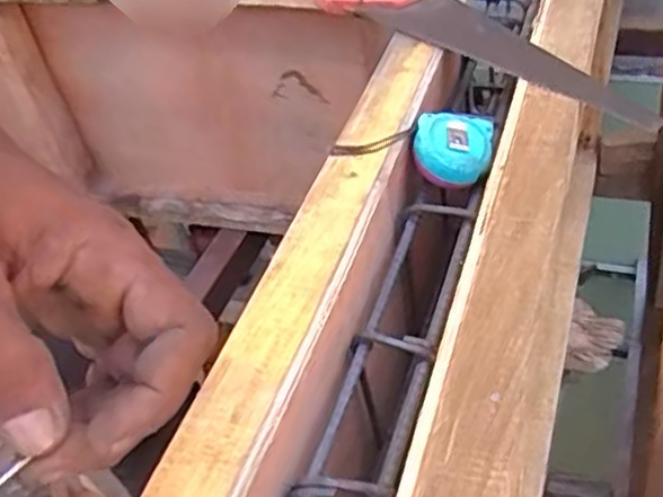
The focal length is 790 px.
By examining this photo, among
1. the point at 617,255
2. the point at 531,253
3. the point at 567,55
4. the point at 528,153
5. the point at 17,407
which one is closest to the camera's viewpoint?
the point at 17,407

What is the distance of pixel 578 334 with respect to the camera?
1.314 m

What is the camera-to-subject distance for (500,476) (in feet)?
1.623

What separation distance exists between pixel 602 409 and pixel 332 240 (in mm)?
1771

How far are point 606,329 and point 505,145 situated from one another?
2.286ft

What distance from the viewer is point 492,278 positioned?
608 mm

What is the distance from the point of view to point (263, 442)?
55.0cm

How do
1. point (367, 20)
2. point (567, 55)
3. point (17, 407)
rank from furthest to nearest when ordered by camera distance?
1. point (367, 20)
2. point (567, 55)
3. point (17, 407)

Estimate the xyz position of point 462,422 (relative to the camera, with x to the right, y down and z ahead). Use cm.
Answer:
(8.9, 11.7, 53.0)

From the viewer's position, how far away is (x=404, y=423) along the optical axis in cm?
59.5

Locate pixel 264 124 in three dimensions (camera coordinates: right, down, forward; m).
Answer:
(-0.097, -0.186, 1.198)

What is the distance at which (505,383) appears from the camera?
0.542 m

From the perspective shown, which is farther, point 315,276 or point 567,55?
point 567,55

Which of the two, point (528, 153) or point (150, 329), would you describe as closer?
point (150, 329)

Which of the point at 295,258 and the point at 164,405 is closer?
the point at 164,405

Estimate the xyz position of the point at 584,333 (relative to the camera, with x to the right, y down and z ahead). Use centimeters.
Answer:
(43.3, 14.5, 131.2)

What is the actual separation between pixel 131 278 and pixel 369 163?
495 mm

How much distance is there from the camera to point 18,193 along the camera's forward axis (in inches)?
10.27

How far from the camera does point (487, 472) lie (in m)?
0.498

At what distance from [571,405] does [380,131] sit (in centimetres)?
172.6

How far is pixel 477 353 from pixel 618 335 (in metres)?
0.841

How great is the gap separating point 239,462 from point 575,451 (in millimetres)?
1907

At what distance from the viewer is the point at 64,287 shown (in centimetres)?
27.1
